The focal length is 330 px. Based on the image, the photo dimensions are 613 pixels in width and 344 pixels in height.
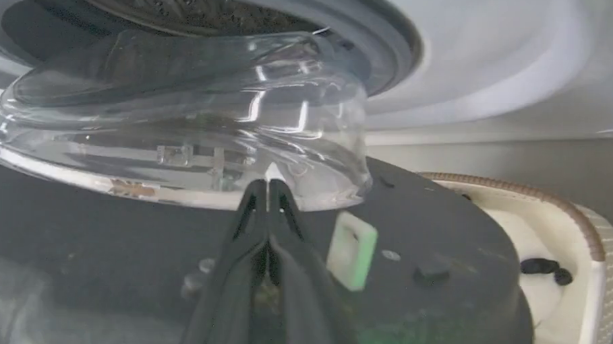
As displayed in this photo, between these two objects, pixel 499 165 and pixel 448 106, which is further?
pixel 499 165

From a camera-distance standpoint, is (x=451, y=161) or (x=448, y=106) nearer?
(x=448, y=106)

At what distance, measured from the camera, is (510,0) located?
0.139 meters

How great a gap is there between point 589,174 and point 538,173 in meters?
0.052

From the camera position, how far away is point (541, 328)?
415mm

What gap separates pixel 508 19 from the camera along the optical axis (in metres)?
0.156

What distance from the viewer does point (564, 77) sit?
21.3cm

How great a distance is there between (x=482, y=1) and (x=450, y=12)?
0.014 m

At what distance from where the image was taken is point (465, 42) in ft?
0.609

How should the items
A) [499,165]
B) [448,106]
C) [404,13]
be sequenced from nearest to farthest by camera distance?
1. [404,13]
2. [448,106]
3. [499,165]

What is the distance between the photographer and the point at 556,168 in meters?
0.469

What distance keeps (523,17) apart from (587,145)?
38.5 centimetres

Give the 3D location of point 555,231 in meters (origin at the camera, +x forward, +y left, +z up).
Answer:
(0.417, -0.285, -0.068)

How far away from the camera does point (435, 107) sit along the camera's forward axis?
343 millimetres

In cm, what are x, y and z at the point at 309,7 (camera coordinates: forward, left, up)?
(14.2, -0.1, 7.0)

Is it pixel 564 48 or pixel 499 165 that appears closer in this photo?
pixel 564 48

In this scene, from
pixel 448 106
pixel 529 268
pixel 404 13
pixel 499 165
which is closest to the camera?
pixel 404 13

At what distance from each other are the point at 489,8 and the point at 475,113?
0.606ft

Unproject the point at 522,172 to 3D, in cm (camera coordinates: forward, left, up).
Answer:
(49.4, -29.4, 0.0)

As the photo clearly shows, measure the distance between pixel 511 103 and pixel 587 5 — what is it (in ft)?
0.497

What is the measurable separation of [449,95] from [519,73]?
79mm

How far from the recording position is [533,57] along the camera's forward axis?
0.642 ft

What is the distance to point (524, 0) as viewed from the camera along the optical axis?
0.138 m
